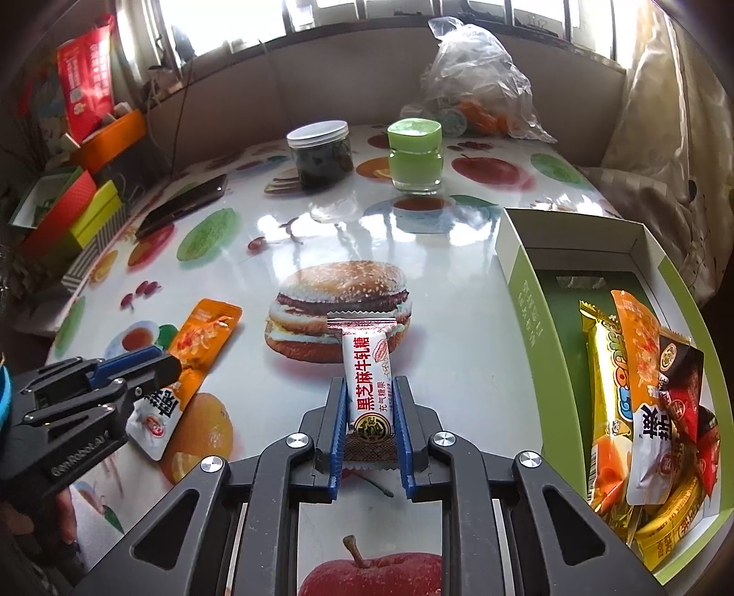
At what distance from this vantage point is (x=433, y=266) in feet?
0.62

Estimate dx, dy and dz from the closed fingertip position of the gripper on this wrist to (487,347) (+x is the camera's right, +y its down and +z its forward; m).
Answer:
(0.067, -0.017, 0.018)

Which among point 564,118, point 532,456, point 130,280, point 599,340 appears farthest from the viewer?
point 564,118

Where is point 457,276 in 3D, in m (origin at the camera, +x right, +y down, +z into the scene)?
(0.062, -0.024, 0.182)

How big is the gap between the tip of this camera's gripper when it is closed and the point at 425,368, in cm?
3.5

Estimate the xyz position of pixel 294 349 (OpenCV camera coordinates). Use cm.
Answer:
(-4.3, 2.2, 16.4)

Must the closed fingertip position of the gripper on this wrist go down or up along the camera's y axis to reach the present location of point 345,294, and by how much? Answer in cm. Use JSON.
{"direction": "up", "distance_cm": 4.8}

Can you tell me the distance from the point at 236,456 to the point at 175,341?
0.314 ft

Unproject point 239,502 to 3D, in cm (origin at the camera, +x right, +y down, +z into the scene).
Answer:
(-3.7, 5.5, 6.2)

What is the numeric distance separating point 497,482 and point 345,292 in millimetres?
148

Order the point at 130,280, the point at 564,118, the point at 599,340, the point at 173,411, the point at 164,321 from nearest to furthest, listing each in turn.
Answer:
the point at 599,340, the point at 173,411, the point at 164,321, the point at 130,280, the point at 564,118

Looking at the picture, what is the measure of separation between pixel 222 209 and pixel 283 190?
0.270ft

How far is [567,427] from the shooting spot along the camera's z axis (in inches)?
3.42

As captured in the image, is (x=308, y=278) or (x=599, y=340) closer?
(x=599, y=340)

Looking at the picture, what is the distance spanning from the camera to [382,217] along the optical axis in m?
0.23

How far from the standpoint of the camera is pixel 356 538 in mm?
97

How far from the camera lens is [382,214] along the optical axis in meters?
0.24

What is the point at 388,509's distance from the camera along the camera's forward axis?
0.10 meters

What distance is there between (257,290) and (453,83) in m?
0.38

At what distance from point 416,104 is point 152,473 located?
1.754 feet

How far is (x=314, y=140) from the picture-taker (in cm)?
25.2

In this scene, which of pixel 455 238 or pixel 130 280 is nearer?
pixel 455 238

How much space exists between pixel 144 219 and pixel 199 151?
0.25 m

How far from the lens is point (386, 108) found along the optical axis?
1.415 feet

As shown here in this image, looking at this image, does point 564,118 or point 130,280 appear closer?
point 130,280

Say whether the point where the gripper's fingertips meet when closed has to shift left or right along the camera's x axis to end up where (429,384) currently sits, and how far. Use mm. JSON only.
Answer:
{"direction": "right", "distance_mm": 32}

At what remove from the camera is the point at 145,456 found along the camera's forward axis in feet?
0.41
